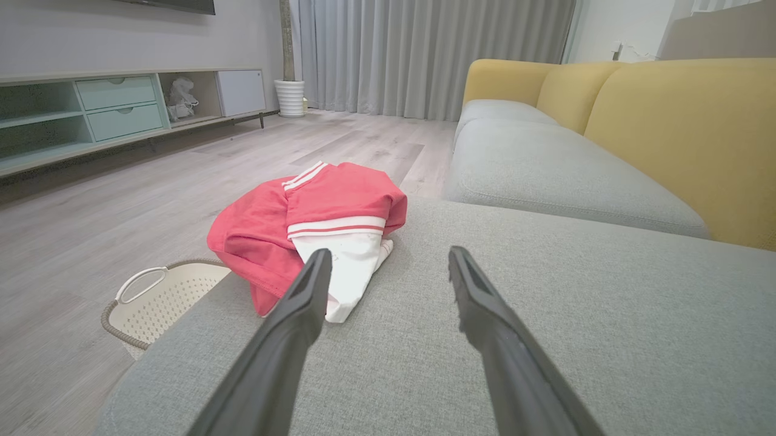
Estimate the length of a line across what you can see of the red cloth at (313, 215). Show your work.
Real span: about 20.4 cm
Endpoints: (231, 269), (381, 172)
Span in pixels = sqrt((381 - 231)^2 + (269 - 172)^2) = 179 px
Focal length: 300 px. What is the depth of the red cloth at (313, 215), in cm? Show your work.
Depth = focal length * real span / span in pixels = 300 * 20.4 / 179 = 34.2 cm
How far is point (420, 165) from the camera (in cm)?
196.9
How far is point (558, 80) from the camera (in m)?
2.026
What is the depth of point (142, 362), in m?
0.242
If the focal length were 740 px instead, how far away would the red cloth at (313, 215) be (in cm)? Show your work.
Depth = focal length * real span / span in pixels = 740 * 20.4 / 179 = 84.3 cm
